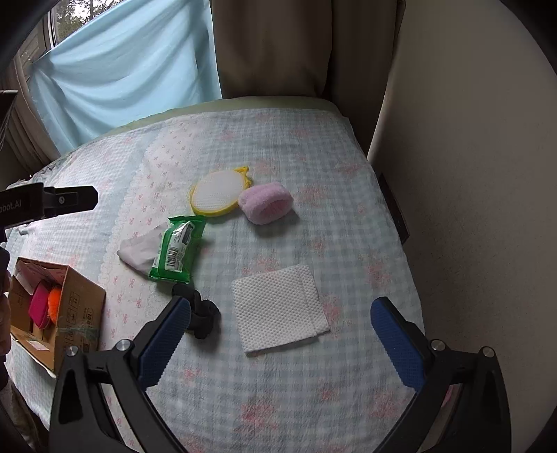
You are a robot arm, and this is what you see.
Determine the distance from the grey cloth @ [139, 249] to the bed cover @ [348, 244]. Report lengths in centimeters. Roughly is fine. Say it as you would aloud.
thirty-four centimetres
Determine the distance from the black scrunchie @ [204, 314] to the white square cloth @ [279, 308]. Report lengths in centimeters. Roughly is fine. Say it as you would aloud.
nine centimetres
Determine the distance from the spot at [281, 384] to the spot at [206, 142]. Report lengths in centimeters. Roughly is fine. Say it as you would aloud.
fifty-one centimetres
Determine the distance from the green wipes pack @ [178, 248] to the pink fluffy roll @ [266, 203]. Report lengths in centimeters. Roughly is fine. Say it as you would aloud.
fourteen centimetres
